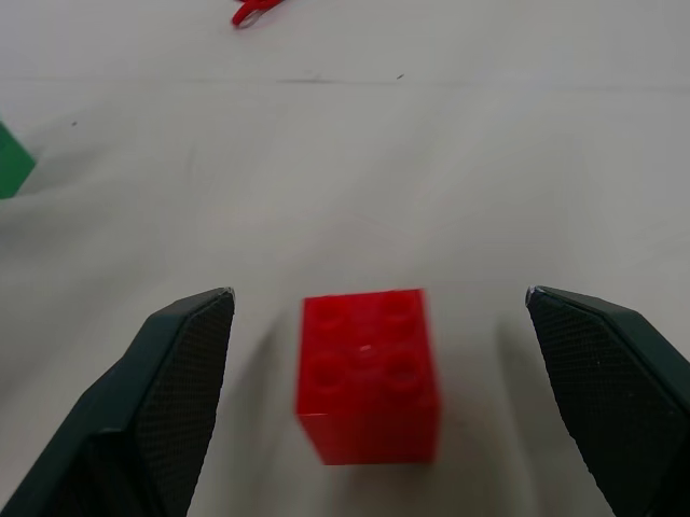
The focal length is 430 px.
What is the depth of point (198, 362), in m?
0.079
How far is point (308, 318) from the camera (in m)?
0.103
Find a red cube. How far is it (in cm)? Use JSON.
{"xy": [368, 392], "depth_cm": 8.9}
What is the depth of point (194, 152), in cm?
21.9
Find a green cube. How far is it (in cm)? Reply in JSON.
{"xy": [17, 164], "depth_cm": 22.5}
